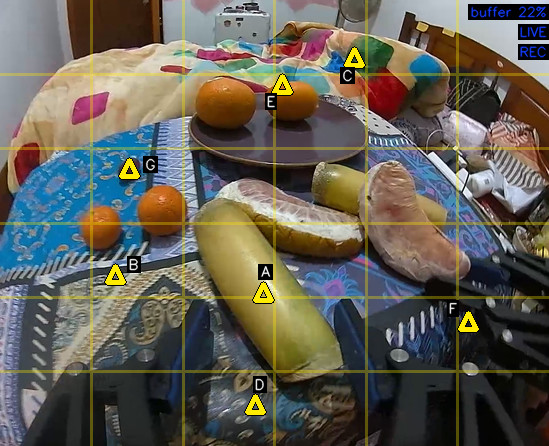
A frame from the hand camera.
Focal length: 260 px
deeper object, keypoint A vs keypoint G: keypoint G
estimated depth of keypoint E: 269 mm
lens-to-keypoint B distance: 146 mm
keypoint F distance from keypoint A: 160 mm
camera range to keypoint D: 103 mm
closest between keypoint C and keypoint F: keypoint F
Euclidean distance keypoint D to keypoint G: 220 mm
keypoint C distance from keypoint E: 576 mm
